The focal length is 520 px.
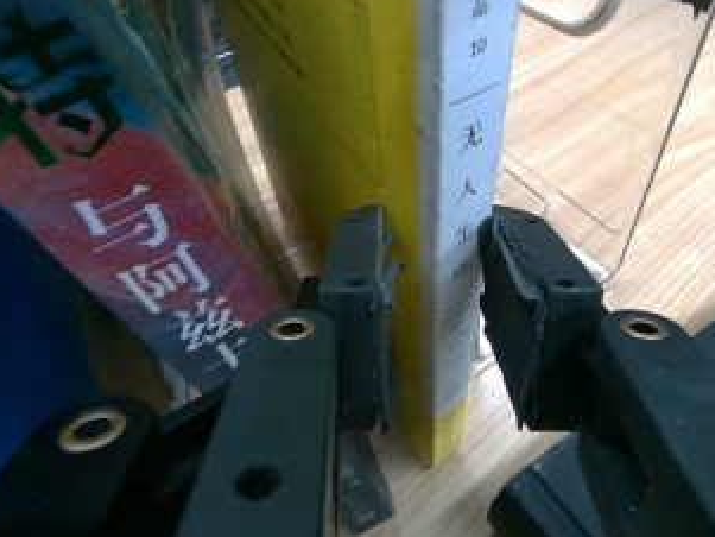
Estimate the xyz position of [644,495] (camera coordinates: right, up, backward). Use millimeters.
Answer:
(39, -31, -67)

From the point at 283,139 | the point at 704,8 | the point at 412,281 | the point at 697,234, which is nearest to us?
the point at 412,281

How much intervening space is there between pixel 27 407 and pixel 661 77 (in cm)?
19.3

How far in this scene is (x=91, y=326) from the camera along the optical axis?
0.161 m

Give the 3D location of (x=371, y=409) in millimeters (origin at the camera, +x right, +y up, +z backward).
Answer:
(3, -24, -88)

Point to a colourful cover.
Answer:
[98, 217]

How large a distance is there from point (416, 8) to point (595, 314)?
5.3cm

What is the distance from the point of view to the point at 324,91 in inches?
4.33

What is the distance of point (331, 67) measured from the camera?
0.100 metres

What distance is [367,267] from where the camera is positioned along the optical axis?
0.280ft

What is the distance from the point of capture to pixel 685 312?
0.675 feet

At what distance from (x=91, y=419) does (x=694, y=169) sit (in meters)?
0.293

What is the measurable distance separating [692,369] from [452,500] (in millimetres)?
131

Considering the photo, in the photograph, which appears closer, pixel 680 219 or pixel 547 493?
pixel 547 493

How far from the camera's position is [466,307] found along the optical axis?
0.109 metres

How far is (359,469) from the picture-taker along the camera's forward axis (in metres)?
0.127

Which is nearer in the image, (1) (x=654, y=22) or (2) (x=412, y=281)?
(2) (x=412, y=281)

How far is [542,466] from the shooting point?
5.55 inches
